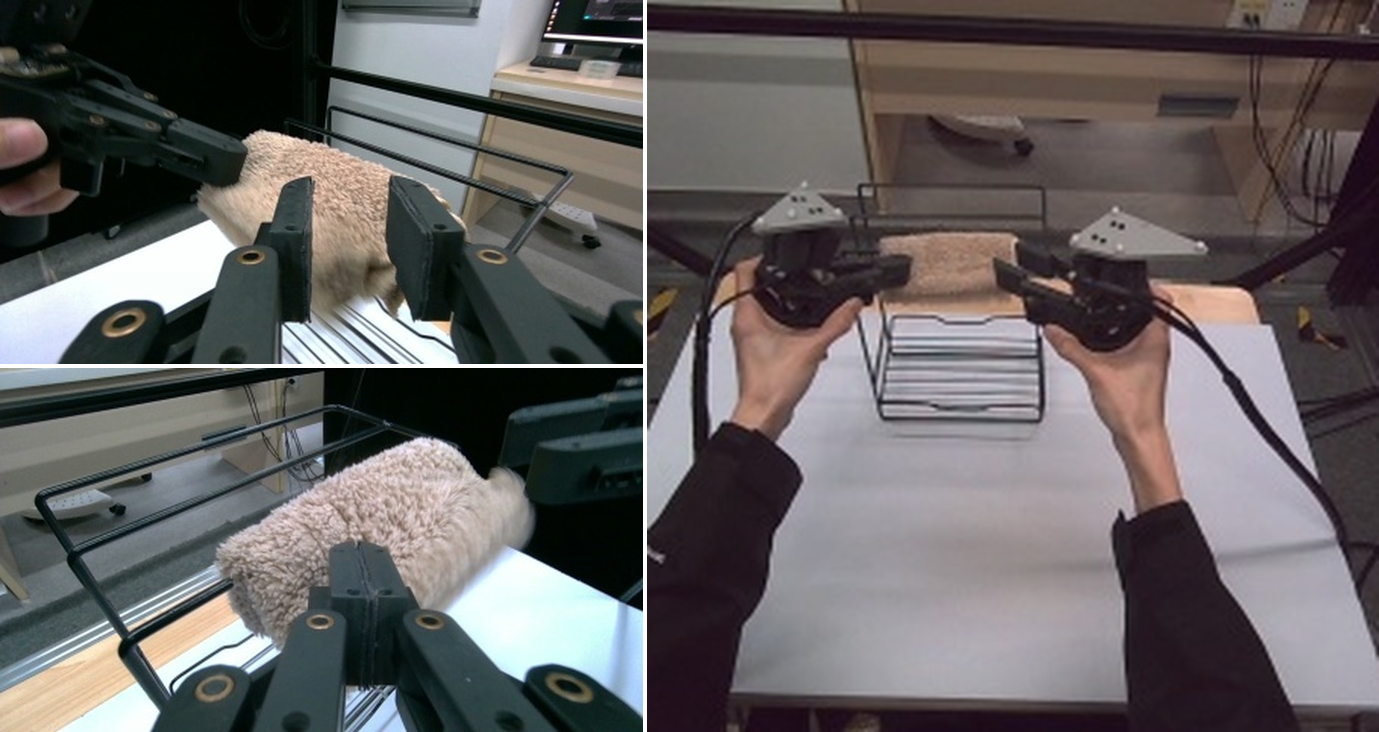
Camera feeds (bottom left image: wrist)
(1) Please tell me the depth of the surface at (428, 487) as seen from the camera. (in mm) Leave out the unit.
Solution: 151
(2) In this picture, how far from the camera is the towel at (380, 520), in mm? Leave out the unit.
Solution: 132
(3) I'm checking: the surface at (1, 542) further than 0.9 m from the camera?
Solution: yep
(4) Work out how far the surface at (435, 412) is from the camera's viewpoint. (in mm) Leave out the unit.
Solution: 1296
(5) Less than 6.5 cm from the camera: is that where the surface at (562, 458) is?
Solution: nope
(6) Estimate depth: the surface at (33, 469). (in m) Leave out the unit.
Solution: 1.027
